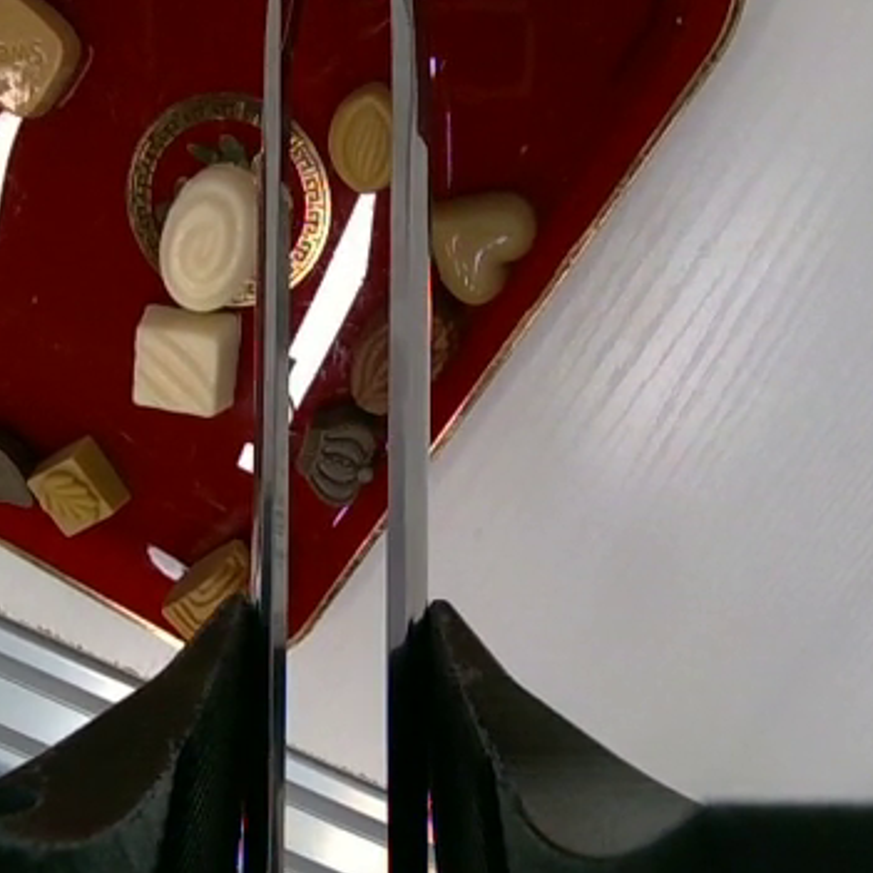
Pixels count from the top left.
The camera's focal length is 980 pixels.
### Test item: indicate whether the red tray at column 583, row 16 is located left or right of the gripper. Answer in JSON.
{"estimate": "right"}

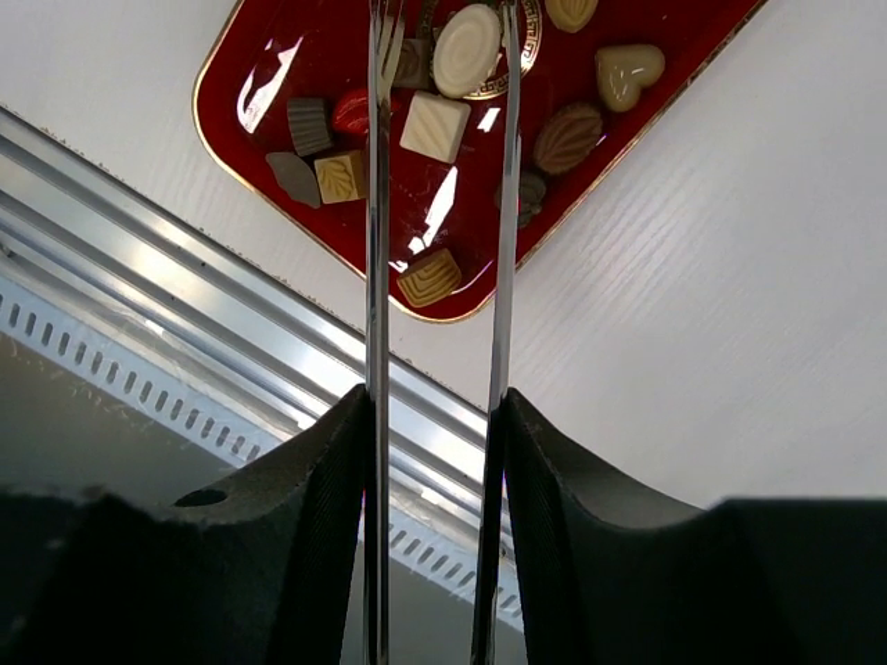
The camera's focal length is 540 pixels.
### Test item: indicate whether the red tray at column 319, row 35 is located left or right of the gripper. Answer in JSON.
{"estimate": "left"}

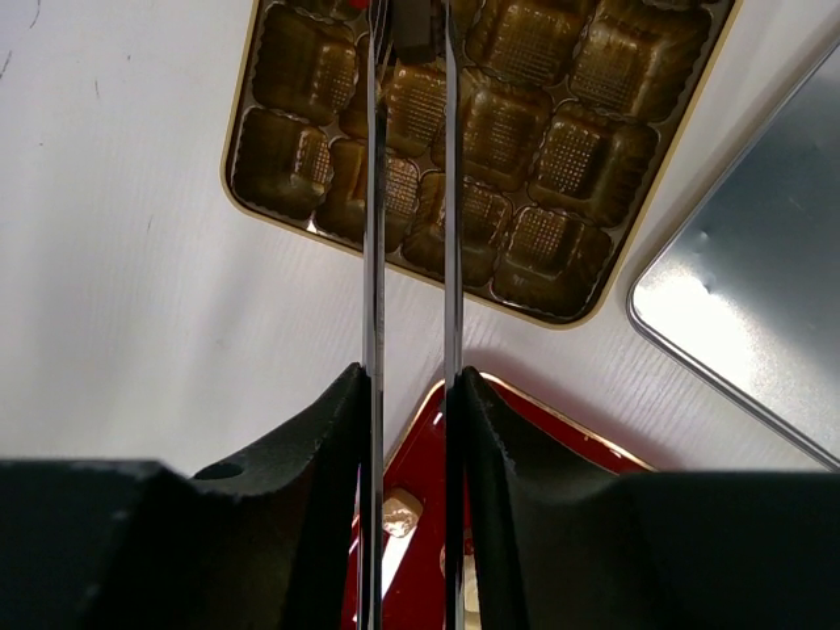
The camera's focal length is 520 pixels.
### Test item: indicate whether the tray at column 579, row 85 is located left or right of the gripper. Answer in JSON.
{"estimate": "right"}

